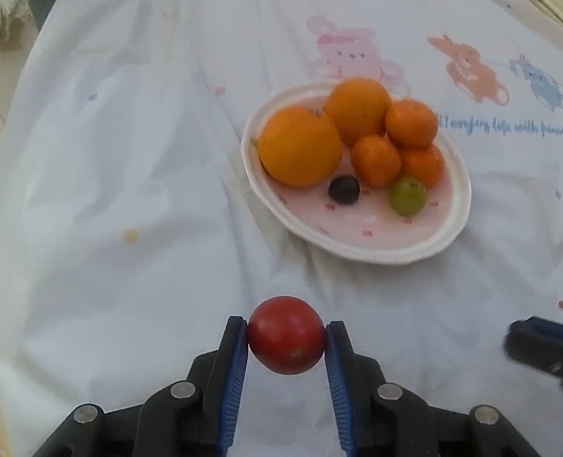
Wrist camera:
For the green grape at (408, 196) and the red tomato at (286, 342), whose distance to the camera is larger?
the green grape
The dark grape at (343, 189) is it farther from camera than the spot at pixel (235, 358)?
yes
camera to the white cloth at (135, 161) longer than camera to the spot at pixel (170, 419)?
yes
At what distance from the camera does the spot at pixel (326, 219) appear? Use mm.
243 mm
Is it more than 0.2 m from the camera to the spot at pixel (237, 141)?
yes
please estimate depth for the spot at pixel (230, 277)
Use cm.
20.5 cm
